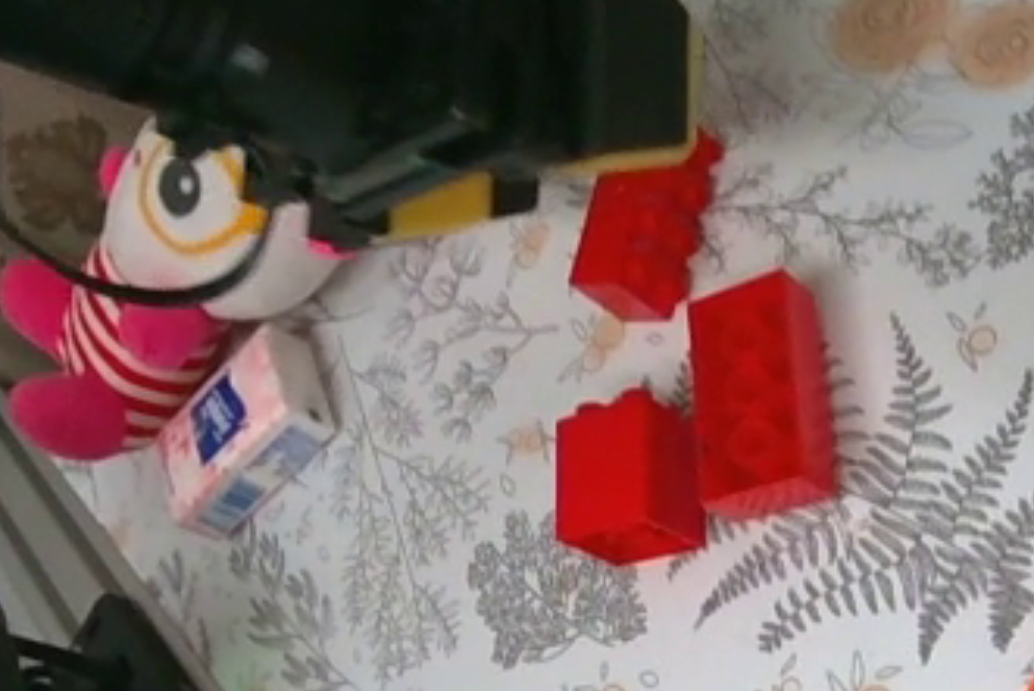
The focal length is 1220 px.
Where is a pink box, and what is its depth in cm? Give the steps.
Pixel: (251, 423)
Endpoints: (175, 516), (314, 359)
Span in pixels = √((314 − 175)² + (516 − 359)²) = 210 px
Actual span ≈ 8.3 cm
Depth = focal length × actual span ÷ span in pixels = 1220 × 8.3 ÷ 210 = 48.2 cm
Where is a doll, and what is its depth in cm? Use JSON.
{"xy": [179, 251], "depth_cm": 46.3}
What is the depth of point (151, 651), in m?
0.50
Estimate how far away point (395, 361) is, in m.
0.47
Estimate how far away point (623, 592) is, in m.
0.37
